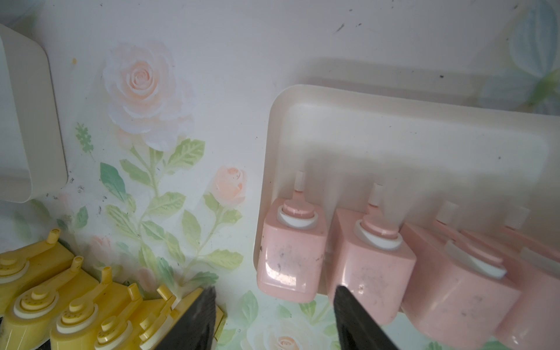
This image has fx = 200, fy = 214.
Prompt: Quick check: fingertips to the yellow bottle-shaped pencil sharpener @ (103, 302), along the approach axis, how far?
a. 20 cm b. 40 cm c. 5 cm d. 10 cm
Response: d

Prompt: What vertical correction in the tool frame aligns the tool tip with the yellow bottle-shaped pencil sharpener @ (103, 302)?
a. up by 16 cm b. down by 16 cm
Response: b

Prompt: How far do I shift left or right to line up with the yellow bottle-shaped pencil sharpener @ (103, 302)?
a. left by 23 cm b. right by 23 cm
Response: a

